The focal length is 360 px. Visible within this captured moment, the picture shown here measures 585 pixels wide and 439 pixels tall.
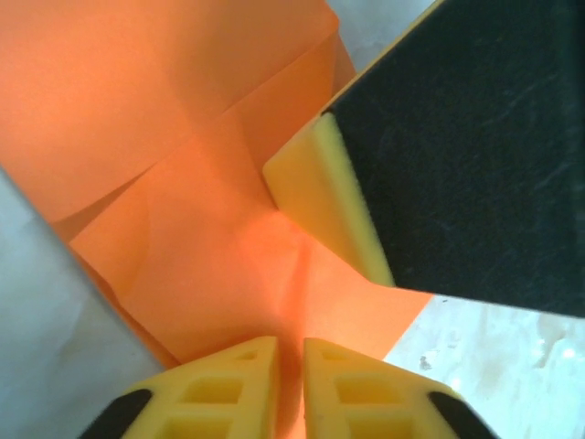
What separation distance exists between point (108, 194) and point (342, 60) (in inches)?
3.14

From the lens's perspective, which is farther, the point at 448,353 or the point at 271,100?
the point at 448,353

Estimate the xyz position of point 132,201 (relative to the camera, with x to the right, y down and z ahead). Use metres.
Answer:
(-0.034, -0.005, 0.079)

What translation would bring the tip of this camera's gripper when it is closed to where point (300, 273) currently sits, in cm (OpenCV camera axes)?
(0.3, -2.0, 0.8)

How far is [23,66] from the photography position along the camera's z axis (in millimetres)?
69

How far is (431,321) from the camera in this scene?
13.3 centimetres

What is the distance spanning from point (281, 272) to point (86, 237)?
0.158 ft

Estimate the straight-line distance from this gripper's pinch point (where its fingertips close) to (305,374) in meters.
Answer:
0.012

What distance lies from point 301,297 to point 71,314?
0.056 metres

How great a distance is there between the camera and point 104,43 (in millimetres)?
77

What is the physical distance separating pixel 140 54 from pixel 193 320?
0.062 m

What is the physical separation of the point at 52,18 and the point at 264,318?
0.082 metres

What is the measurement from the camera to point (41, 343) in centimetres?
6.9

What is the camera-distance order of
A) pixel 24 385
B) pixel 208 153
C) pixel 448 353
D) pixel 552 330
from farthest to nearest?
pixel 552 330 > pixel 448 353 > pixel 208 153 > pixel 24 385

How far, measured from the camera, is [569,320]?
196 millimetres

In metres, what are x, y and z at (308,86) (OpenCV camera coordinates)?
(0.006, -0.040, 0.105)

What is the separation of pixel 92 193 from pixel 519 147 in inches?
2.97

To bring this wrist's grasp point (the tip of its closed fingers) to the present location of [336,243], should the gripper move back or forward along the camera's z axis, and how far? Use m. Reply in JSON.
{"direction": "back", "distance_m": 0.023}

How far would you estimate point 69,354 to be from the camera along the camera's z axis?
0.236ft

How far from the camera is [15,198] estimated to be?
6.8cm

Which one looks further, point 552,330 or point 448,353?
point 552,330

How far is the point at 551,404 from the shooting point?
7.23 inches

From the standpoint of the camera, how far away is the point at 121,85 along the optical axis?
0.078 metres

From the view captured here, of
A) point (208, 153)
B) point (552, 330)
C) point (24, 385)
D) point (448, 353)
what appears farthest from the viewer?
point (552, 330)

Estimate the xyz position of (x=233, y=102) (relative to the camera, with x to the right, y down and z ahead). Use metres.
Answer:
(-0.014, -0.031, 0.092)

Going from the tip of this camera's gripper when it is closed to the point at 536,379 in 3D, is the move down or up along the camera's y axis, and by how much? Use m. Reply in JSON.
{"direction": "down", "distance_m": 0.043}

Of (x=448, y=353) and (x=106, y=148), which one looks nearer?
(x=106, y=148)
